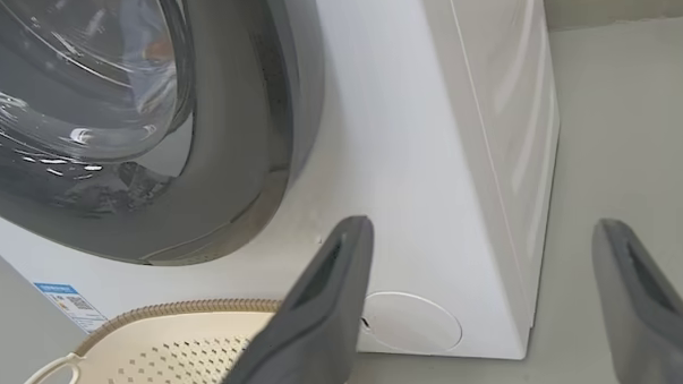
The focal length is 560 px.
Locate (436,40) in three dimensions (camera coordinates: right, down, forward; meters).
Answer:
(0.054, -0.089, 0.315)

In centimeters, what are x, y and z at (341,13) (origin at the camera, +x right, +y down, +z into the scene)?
(0.0, -10.3, 32.0)

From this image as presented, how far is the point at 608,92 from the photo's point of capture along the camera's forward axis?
0.765 metres

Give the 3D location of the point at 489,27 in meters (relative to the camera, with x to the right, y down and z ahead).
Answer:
(0.113, -0.128, 0.411)

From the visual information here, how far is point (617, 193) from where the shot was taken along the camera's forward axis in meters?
0.621

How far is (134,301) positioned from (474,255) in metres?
0.409

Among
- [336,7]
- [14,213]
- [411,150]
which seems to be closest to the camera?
[336,7]

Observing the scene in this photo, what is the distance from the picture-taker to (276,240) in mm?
499

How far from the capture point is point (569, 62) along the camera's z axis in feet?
2.835

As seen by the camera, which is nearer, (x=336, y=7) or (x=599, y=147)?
(x=336, y=7)

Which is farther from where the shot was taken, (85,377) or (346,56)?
(85,377)

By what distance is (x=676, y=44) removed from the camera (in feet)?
2.603

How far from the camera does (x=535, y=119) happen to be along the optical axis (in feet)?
1.848

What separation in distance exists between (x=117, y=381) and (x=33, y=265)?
0.573 ft

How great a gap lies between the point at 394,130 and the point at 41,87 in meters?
0.335

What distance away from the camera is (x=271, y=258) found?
519 mm

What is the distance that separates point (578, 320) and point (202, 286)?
373 millimetres

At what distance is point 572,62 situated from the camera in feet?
2.820

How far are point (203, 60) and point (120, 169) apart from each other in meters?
0.176

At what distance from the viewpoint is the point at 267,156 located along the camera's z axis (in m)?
0.357

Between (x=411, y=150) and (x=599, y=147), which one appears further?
(x=599, y=147)

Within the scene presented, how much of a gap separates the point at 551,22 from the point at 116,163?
76.6 cm

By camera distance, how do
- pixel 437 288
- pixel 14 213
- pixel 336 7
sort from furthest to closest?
pixel 14 213 → pixel 437 288 → pixel 336 7
